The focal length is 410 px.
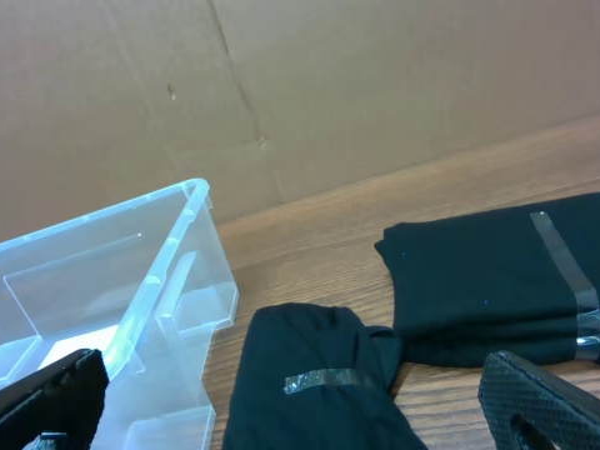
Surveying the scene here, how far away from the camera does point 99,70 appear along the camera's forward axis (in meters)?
0.58

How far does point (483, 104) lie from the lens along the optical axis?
22.54 inches

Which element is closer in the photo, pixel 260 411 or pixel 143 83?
pixel 260 411

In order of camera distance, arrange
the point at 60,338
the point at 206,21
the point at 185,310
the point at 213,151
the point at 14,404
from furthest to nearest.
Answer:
the point at 213,151, the point at 206,21, the point at 60,338, the point at 185,310, the point at 14,404

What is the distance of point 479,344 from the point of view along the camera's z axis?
10.92 inches

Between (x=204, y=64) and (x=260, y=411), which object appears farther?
(x=204, y=64)

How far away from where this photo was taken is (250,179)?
0.64m

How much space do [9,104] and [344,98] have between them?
19.90 inches

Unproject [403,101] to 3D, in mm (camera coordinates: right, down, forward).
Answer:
(146, -175, 578)

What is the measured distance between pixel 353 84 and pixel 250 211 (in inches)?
9.93

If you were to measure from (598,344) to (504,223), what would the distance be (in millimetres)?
118

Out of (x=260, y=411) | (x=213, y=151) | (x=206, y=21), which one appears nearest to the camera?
(x=260, y=411)

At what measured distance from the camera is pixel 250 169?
639 mm

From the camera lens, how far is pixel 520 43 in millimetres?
539

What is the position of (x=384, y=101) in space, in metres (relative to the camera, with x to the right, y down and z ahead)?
(0.120, -0.176, 0.580)

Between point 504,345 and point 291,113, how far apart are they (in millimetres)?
436

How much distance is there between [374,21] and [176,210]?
0.36 m

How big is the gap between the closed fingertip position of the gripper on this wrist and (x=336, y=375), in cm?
18.5

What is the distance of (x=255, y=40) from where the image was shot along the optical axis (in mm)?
558

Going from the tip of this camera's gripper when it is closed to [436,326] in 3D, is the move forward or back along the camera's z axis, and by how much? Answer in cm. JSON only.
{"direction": "forward", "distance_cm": 18.3}

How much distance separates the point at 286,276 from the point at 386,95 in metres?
0.30

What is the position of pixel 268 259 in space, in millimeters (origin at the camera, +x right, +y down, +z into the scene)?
(-41, 43, 514)

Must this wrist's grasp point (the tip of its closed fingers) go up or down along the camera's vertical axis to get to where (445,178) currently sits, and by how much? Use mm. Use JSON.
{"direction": "up", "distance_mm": 97}

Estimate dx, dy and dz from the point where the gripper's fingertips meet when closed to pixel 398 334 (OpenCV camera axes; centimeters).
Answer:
(7.3, 4.4, 19.9)

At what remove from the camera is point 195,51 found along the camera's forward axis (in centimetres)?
57.1

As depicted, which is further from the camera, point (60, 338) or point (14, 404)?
point (60, 338)

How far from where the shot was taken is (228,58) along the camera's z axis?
57.2 cm
